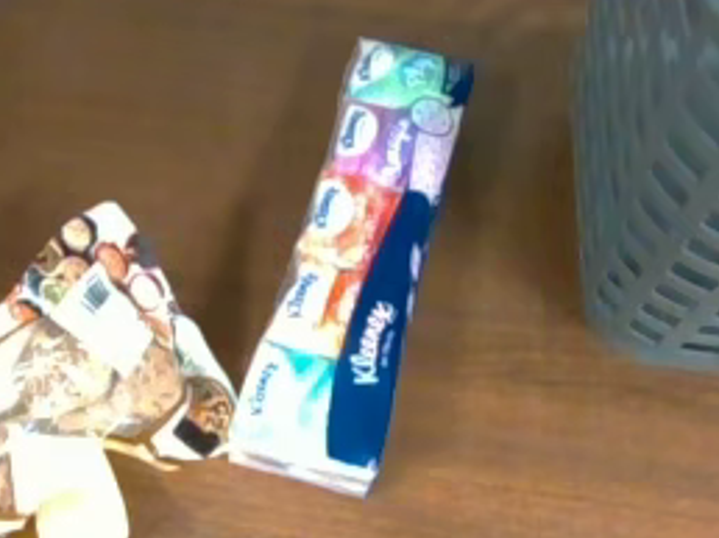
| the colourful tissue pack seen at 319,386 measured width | 6 cm. |
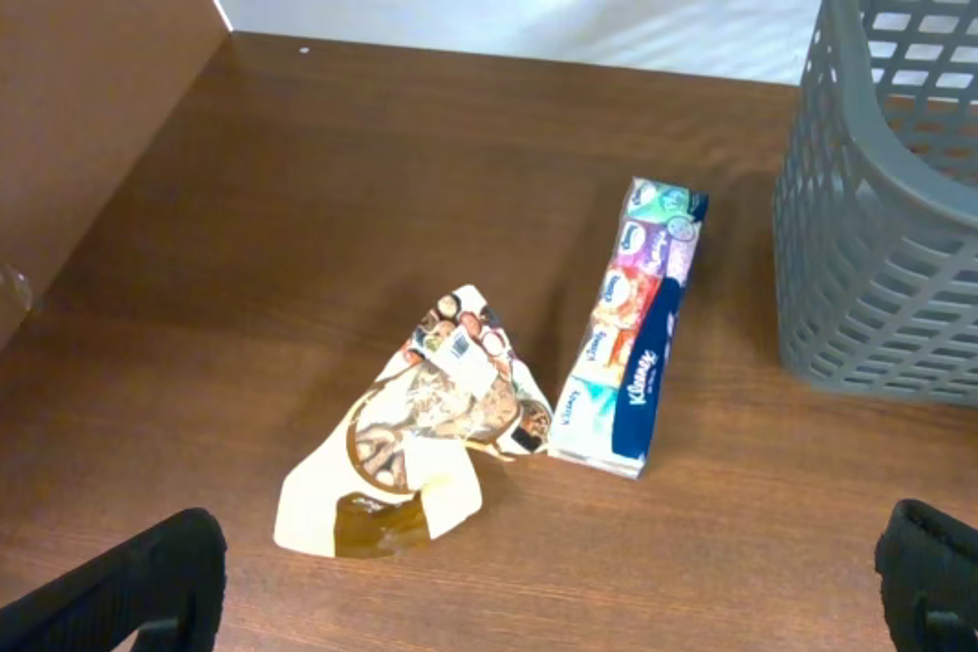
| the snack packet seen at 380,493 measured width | 12 cm. |
